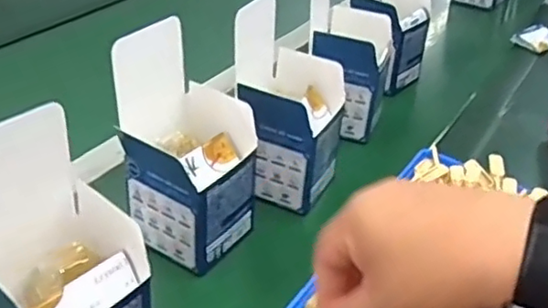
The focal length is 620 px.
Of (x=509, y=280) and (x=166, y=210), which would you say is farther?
(x=166, y=210)

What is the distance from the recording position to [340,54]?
2.205 feet

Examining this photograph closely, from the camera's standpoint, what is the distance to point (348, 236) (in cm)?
33.4

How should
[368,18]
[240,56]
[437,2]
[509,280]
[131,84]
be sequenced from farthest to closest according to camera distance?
[437,2] → [368,18] → [240,56] → [131,84] → [509,280]

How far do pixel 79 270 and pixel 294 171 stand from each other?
9.23 inches

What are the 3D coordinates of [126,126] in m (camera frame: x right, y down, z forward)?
(-0.117, -0.021, 0.497)

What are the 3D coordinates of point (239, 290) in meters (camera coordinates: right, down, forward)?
(-0.035, 0.138, 0.631)

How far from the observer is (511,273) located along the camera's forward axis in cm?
27.7

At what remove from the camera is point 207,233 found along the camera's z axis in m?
0.511

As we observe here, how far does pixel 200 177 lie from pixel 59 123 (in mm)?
145

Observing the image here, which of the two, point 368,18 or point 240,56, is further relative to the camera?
point 368,18

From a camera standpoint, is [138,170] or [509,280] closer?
[509,280]

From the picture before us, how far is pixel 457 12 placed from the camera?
1154 mm

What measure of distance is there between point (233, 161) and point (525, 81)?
0.513m

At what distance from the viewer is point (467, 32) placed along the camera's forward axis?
3.810ft

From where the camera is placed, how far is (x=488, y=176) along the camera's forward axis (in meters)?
0.587

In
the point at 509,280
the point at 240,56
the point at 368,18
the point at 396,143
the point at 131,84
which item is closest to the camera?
the point at 509,280

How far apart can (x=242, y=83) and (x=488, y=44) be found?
0.762 m

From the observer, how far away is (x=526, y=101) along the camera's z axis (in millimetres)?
834

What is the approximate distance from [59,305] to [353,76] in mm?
414

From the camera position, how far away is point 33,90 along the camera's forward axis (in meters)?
0.875

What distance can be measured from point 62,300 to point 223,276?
26.1cm

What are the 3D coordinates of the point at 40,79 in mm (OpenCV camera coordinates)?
(-328, -105, 883)
